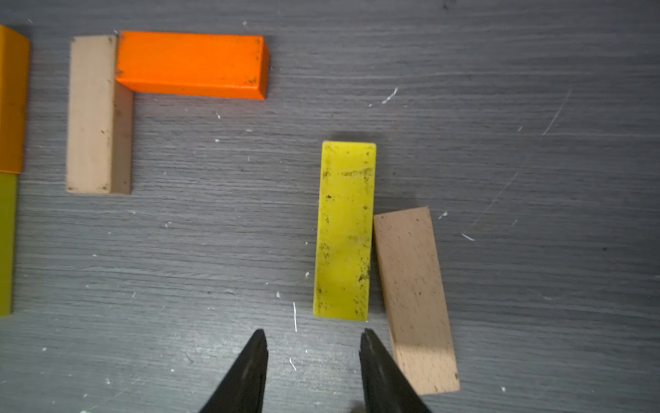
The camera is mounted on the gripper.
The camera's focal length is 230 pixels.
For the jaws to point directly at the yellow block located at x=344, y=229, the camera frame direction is up.
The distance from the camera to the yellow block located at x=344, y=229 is 125mm.
